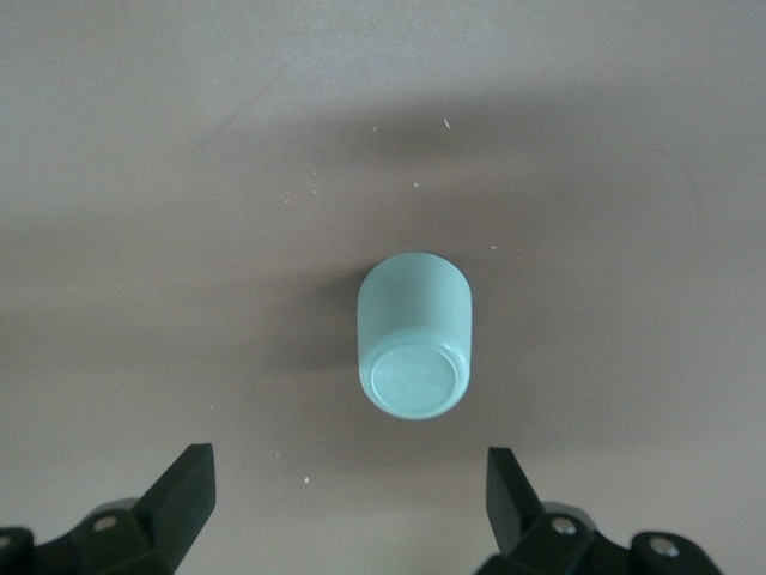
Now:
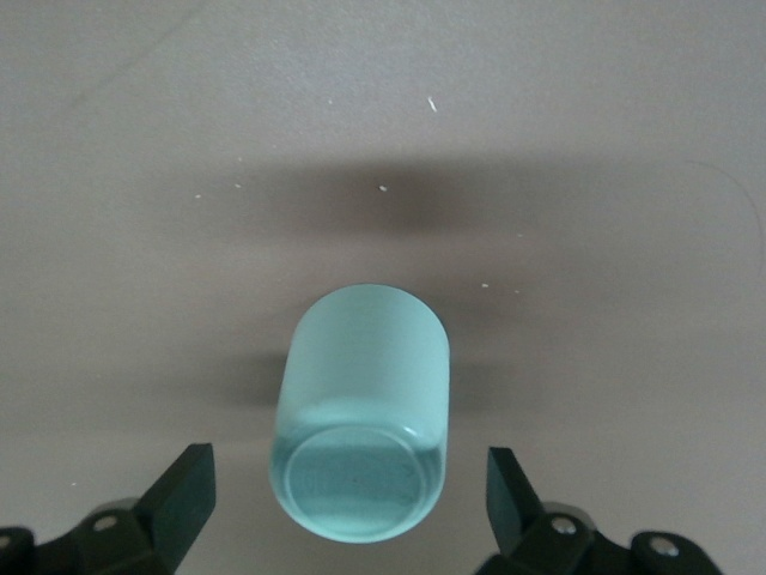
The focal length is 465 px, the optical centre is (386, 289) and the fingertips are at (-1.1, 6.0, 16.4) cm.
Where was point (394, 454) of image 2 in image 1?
[437, 360]
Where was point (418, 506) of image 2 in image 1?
[454, 393]
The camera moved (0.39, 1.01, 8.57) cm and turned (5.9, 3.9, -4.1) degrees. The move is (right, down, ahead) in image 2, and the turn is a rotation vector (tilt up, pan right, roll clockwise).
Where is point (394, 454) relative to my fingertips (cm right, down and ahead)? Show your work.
Same point in image 1: (437, 360)
Lens distortion: small
With the camera's turn undone = (437, 360) rotated by (-5.9, -3.9, 4.1) degrees = (399, 412)
Disparity in y = 412 - 454 = -42 px
Pixels from centre = 412 - 289 = 123 px
Depth = (focal length * move down - pixels from centre * move ahead) / disparity = (465 * 1.01 - 123 * 8.57) / (-42) = (469.65 - 1054.11) / (-42) = -584.46 / (-42) = 13.9 cm
Right of the camera = (x - centre x) * depth / focal length = (394 - 386) * 13.9 / 465 = 0.2 cm
Down from the camera = (y - centre y) * depth / focal length = (454 - 289) * 13.9 / 465 = 4.9 cm
From the fingertips = (right, down, depth) - fingertips = (0.2, 4.9, 13.9) - (-1.1, 6.0, 16.4) = (1.3, -1.1, -2.5) cm
Between the fingers? maybe
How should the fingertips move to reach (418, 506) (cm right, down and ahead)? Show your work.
Same point in image 1: (454, 393)
Lens distortion: small
With the camera's turn undone = (454, 393) rotated by (-5.9, -3.9, 4.1) degrees = (414, 447)
Disparity in y = 447 - 506 = -59 px
Pixels from centre = 447 - 289 = 158 px
Depth = (focal length * move down - pixels from centre * move ahead) / disparity = (465 * 1.01 - 158 * 8.57) / (-59) = (469.65 - 1354.06) / (-59) = -884.41 / (-59) = 15.0 cm
Right of the camera = (x - centre x) * depth / focal length = (418 - 386) * 15.0 / 465 = 1.0 cm
Down from the camera = (y - centre y) * depth / focal length = (506 - 289) * 15.0 / 465 = 7.0 cm
From the fingertips = (right, down, depth) - fingertips = (1.0, 7.0, 15.0) - (-1.1, 6.0, 16.4) = (2.1, 1.0, -1.4) cm
Between the fingers? maybe
